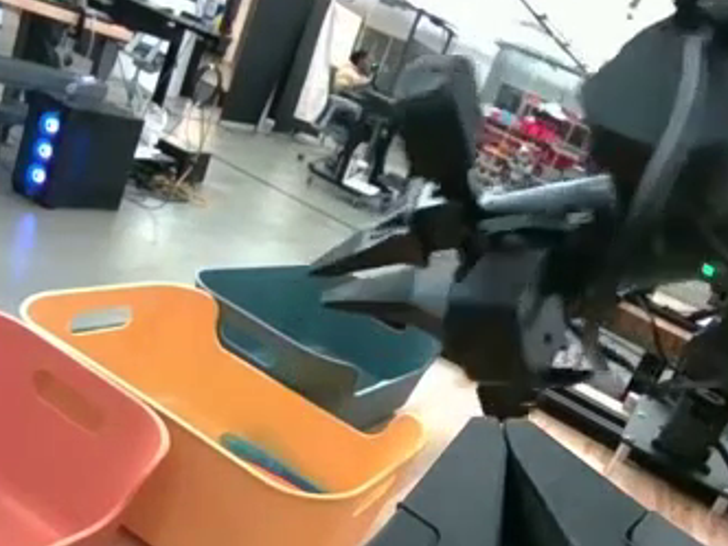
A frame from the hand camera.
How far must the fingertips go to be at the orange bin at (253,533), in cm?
The orange bin at (253,533) is 23.4 centimeters away.

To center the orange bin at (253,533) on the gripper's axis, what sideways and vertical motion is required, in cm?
You'd move 9.5 centimeters to the left and 13.4 centimeters down.

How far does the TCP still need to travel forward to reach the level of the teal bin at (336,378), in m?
I'd say 0.324 meters.

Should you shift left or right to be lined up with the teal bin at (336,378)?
That's left.

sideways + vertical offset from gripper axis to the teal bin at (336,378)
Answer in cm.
The sideways and vertical offset from the gripper's axis to the teal bin at (336,378) is 8.2 centimeters to the left and 12.8 centimeters down.

